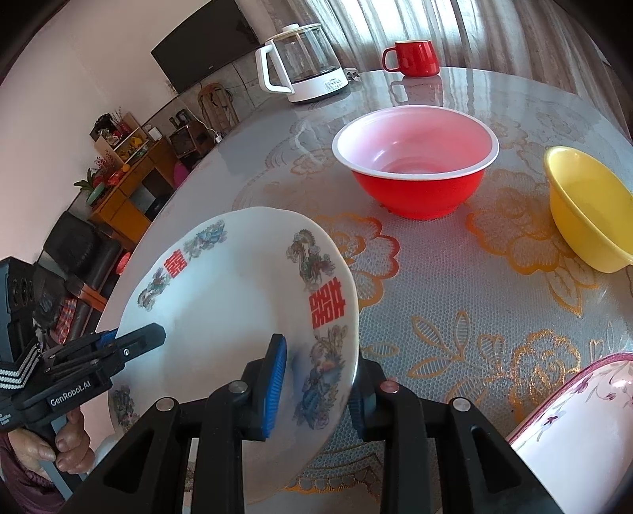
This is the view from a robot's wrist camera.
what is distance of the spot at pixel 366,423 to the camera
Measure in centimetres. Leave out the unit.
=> 6.6
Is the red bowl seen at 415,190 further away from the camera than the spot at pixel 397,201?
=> No.
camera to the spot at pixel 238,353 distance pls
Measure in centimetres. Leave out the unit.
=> 14.1
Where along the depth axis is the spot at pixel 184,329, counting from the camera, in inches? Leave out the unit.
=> 6.5
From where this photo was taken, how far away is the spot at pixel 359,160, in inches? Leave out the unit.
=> 6.3
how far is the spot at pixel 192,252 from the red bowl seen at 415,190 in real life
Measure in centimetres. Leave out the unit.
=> 17.5
